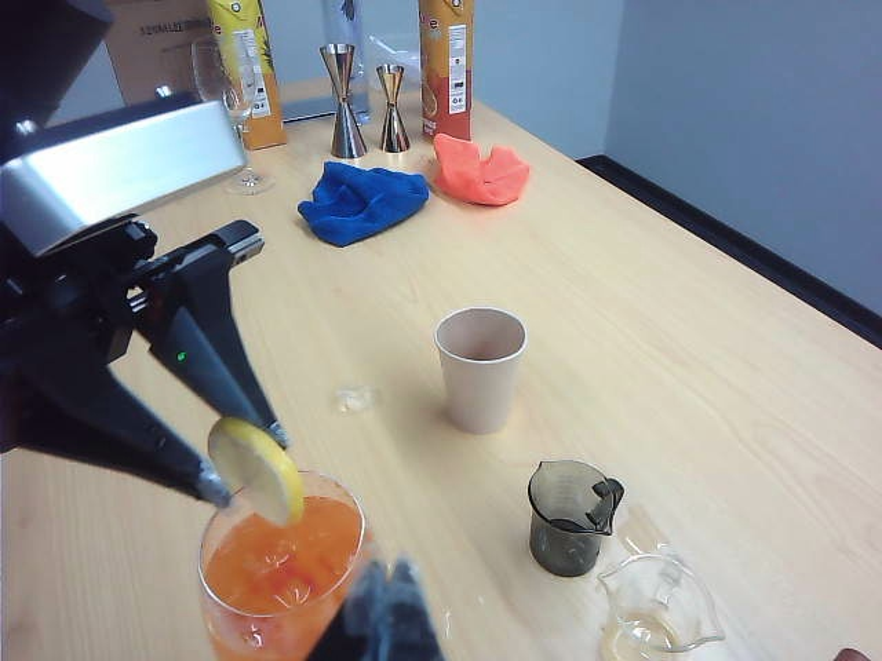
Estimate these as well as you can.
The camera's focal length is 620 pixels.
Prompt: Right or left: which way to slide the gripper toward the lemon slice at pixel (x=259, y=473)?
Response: left

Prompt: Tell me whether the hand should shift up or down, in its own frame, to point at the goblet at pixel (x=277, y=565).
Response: down

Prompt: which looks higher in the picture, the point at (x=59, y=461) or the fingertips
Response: the point at (x=59, y=461)

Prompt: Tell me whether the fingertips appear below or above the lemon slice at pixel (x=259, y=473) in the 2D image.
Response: below

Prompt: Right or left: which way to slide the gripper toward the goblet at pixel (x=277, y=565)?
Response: left

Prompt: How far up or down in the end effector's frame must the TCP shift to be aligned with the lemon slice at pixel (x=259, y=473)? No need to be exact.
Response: 10 centimeters down

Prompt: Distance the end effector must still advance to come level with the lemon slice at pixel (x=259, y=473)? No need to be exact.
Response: about 12 centimeters

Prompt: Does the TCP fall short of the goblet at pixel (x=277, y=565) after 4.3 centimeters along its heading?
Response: yes

